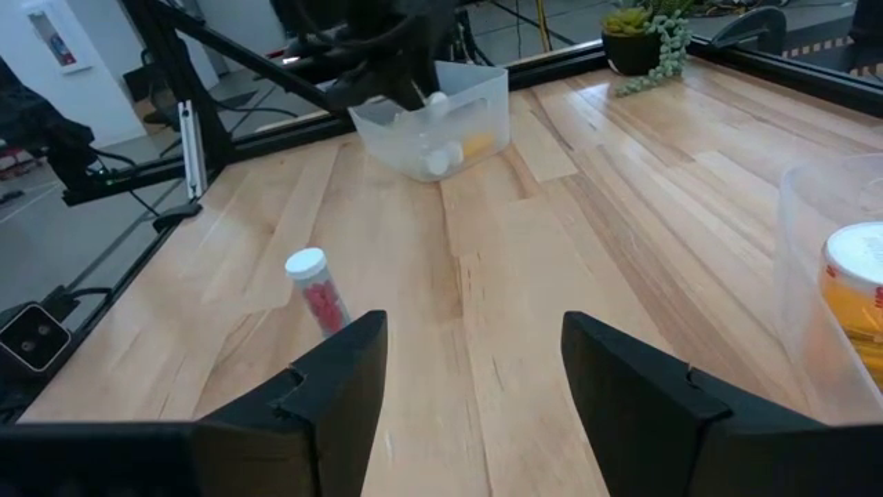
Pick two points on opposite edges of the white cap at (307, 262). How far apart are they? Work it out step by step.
Actual span ~ 2.6 cm
Endpoints: (286, 271), (324, 256)
Span in the image = sqrt((324 - 286)**2 + (271 - 256)**2) = 41 px
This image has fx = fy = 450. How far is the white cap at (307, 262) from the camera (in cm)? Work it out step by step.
Depth = focal length * actual span / span in the image = 450 * 2.6 / 41 = 28.5 cm
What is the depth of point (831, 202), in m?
0.304
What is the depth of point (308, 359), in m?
0.076
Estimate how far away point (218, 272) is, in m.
0.432
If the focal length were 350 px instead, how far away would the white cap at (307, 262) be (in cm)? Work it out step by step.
Depth = focal length * actual span / span in the image = 350 * 2.6 / 41 = 22.2 cm
